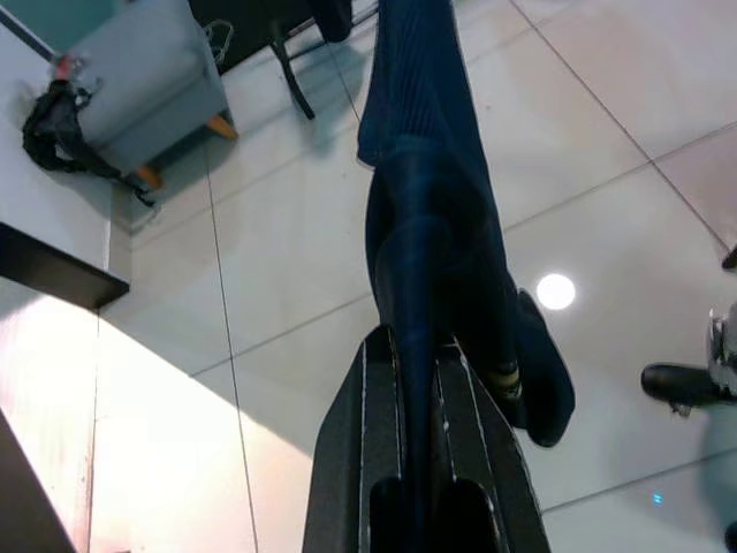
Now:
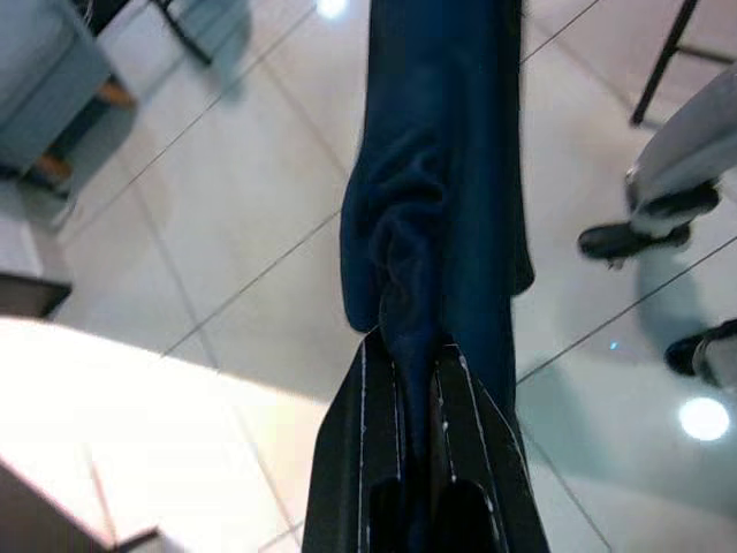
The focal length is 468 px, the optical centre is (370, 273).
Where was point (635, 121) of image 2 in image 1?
[726, 267]
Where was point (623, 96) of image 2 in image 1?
[719, 238]
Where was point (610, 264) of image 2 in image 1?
[674, 409]
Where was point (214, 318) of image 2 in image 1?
[248, 354]
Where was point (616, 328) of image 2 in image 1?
[668, 485]
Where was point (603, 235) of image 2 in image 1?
[672, 375]
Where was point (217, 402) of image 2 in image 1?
[225, 440]
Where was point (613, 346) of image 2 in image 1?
[657, 499]
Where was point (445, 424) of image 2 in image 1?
on the gripper
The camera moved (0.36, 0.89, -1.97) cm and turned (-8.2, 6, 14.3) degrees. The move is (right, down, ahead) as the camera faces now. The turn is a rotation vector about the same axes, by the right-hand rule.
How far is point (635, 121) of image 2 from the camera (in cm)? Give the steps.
Match in image 1: (726, 267)
Lens distortion: small
Without the rotation = (726, 267) rotated by (8.2, -6, -14.3) degrees = (642, 124)
Parallax in x = 642 - 635 = 7 px, too small to triangulate
Depth by eye ≈ 88.2 cm
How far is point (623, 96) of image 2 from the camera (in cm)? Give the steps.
Match in image 1: (719, 238)
Lens distortion: small
Without the rotation = (719, 238) rotated by (8.2, -6, -14.3) degrees = (632, 98)
Parallax in x = 632 - 623 = 9 px, too small to triangulate
Depth by eye ≈ 91.5 cm
